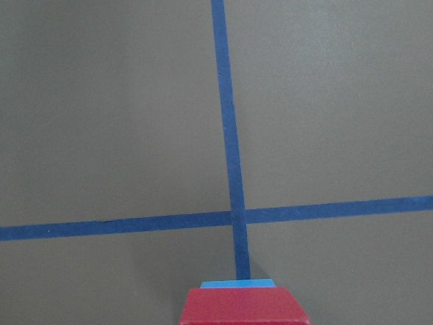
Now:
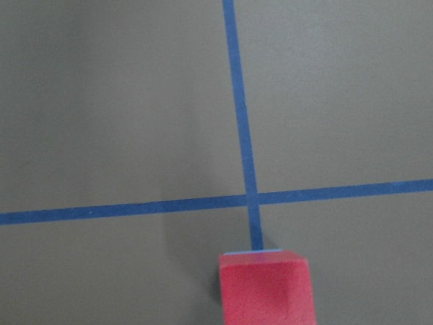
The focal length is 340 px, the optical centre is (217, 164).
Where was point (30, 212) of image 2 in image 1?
out of view
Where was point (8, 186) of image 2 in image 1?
out of view
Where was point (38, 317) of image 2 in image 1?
out of view
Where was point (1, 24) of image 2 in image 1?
out of view
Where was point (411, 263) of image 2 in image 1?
out of view
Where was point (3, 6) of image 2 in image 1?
out of view
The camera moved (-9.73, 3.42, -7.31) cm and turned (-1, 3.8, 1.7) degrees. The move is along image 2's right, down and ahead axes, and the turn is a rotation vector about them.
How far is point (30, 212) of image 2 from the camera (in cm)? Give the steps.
Match in image 1: out of view, so can't triangulate
Estimated depth: about 30.3 cm
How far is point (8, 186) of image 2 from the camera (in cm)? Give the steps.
Match in image 1: out of view, so can't triangulate
Estimated depth: about 30.5 cm
